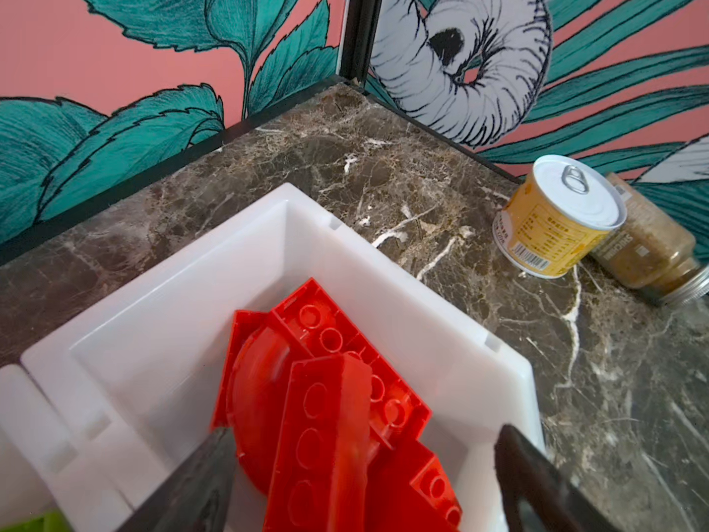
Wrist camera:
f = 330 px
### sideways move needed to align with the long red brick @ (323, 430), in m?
Roughly 0.015 metres left for the long red brick @ (323, 430).

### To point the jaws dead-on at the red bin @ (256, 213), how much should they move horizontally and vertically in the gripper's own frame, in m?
In gripper coordinates, pointing the fingers straight at the red bin @ (256, 213) calls for a shift of 0.050 metres left and 0.033 metres up.

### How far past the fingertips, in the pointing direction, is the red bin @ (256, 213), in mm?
Close to 86 millimetres.

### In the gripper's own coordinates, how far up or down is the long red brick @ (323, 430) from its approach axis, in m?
The up/down offset of the long red brick @ (323, 430) from the tool axis, in the gripper's own frame, is 0.024 metres down.

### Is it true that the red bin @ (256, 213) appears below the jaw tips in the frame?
No.

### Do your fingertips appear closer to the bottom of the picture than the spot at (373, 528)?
No.

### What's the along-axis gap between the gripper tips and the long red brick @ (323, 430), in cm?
Looks like 2.2 centimetres.

